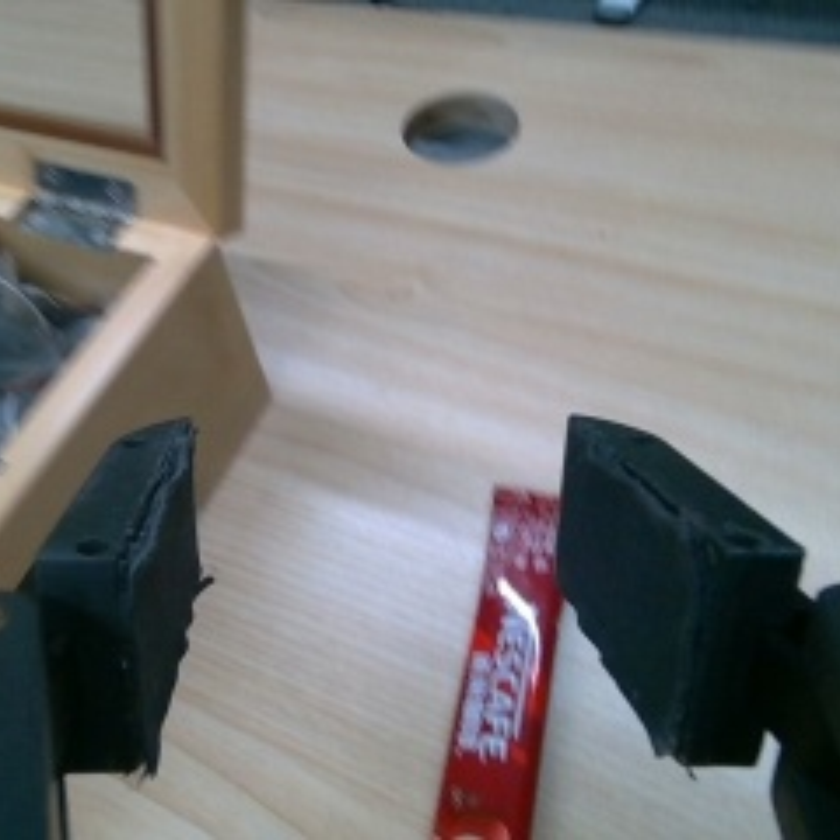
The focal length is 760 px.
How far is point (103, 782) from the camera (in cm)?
20.0
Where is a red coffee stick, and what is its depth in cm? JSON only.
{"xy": [491, 771], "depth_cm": 17.6}
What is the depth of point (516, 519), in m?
0.213
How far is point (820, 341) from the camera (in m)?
0.238
